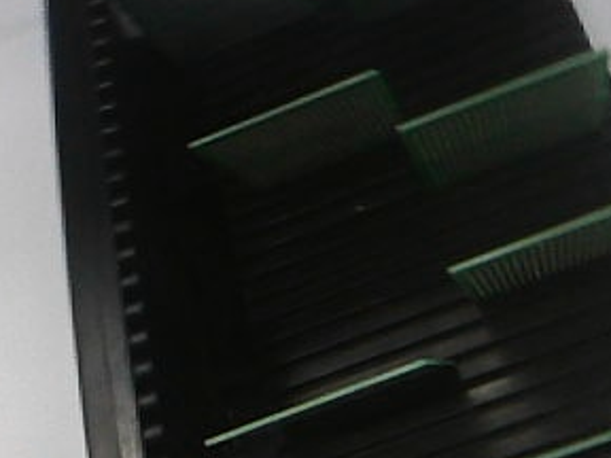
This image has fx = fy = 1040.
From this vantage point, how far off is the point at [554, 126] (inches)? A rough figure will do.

13 inches from the camera.

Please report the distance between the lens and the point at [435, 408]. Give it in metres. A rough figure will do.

The depth is 0.32 metres.

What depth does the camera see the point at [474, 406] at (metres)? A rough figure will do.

Maybe 0.31 metres.

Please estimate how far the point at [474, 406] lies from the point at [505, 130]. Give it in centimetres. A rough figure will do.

Roughly 8 centimetres.

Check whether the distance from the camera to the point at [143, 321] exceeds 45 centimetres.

No

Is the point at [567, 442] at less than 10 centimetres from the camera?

No

